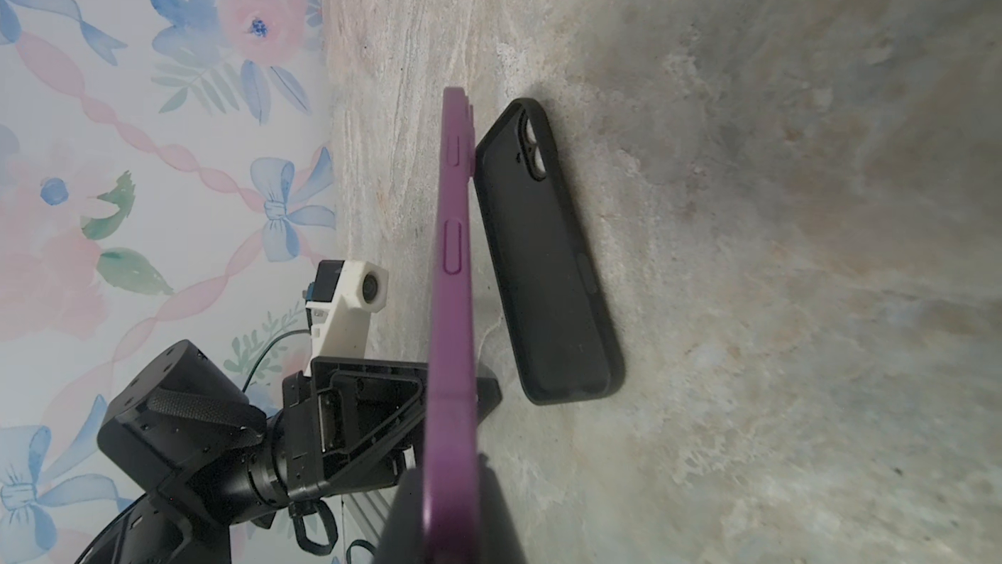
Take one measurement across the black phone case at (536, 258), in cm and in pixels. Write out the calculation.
Actual span ≈ 15.5 cm
Opposite edges: (495, 123), (580, 399)
Span in pixels = √((580 − 495)² + (399 − 123)²) = 289 px
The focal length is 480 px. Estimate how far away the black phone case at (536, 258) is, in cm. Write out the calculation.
Distance = focal length × actual span / span in pixels = 480 × 15.5 / 289 = 25.7 cm
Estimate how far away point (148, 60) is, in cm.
63.8
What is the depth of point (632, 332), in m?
0.213
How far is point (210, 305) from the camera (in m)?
0.640
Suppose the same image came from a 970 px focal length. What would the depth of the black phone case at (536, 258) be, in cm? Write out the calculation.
Distance = focal length × actual span / span in pixels = 970 × 15.5 / 289 = 52.0 cm
